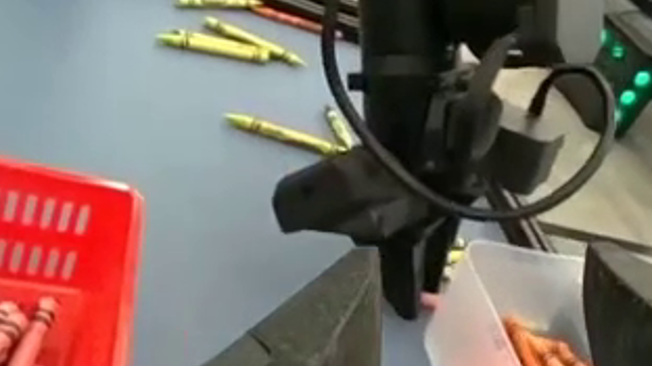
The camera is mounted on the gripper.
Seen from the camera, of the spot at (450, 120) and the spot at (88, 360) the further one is the spot at (450, 120).
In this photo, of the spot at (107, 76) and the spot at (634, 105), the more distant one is the spot at (634, 105).
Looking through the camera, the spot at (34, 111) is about 16.6 in away.
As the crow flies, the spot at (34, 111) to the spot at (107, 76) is 2.8 in.
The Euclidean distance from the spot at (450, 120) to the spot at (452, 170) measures 1.1 in.
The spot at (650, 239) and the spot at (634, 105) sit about 39.7 in from each other.
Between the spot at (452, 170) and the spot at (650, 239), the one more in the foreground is the spot at (452, 170).
